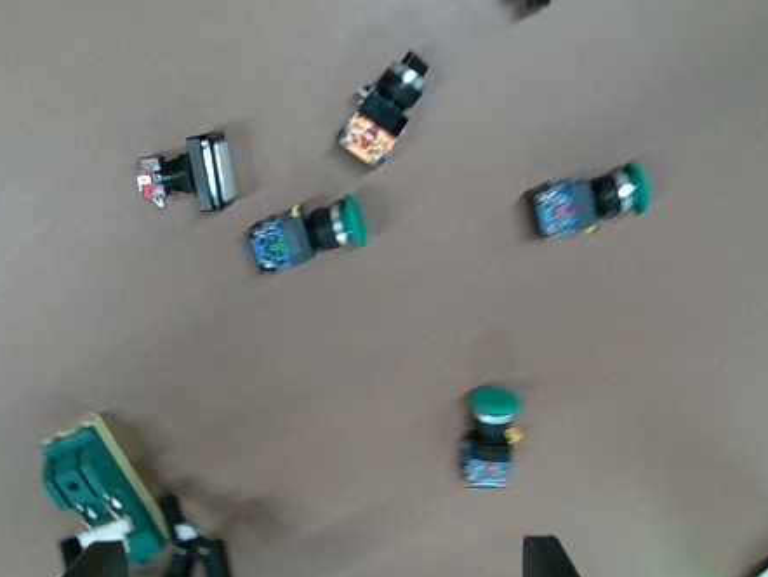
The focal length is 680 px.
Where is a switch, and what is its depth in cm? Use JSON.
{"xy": [98, 485], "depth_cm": 49.9}
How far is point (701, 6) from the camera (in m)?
0.456
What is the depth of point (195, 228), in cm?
48.7
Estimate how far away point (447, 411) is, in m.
0.542
